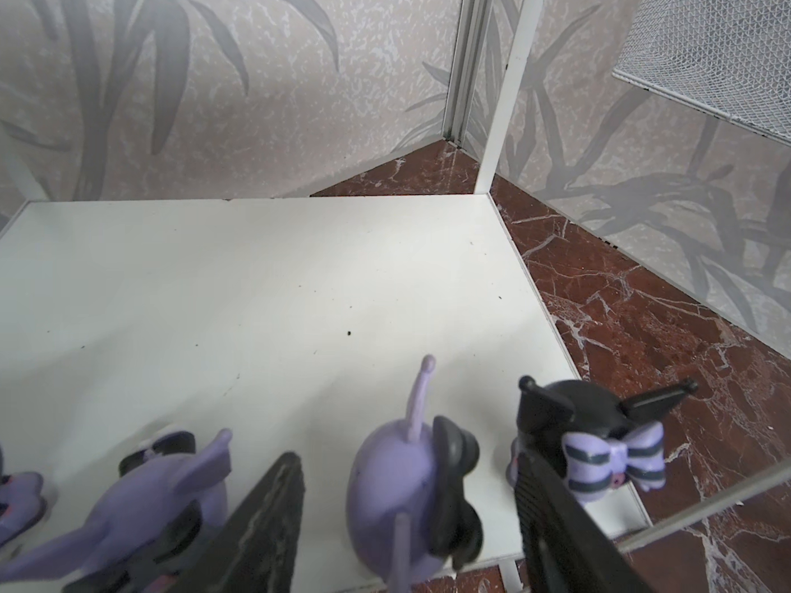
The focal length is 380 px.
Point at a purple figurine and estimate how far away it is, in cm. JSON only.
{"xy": [392, 486], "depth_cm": 9.3}
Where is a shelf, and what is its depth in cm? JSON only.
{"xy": [223, 281], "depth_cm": 19.9}
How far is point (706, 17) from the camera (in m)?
0.405
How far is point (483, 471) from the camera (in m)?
0.149
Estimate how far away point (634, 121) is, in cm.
50.4
